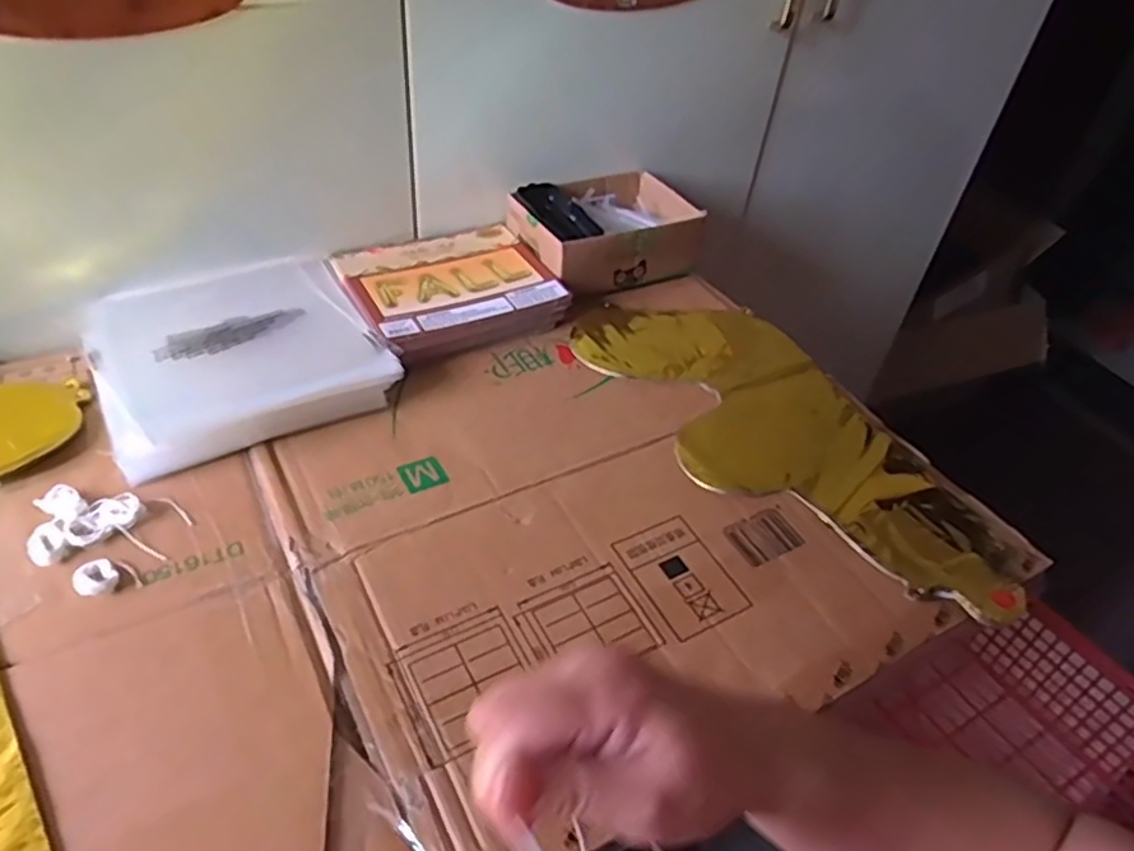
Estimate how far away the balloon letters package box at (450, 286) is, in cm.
75.7
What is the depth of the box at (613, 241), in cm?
83.1
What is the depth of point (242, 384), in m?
0.64
